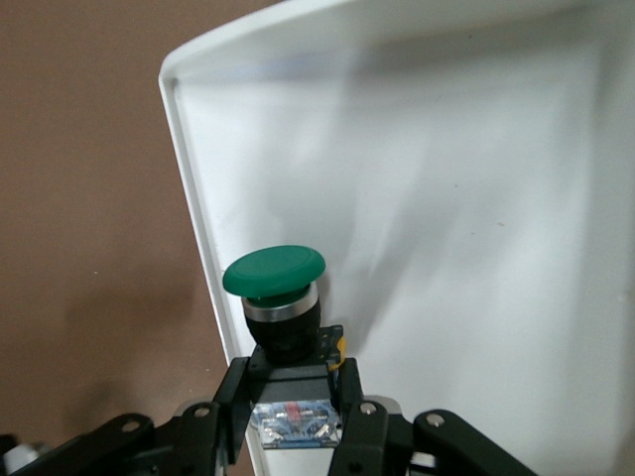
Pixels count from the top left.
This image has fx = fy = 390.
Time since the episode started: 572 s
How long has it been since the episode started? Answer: 572 seconds
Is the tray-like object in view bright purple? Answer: No, it's white.
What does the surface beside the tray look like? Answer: It is a plain brown surface.
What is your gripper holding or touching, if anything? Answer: A green-topped push button with a black body.
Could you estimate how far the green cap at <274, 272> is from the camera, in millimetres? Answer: ~148 mm
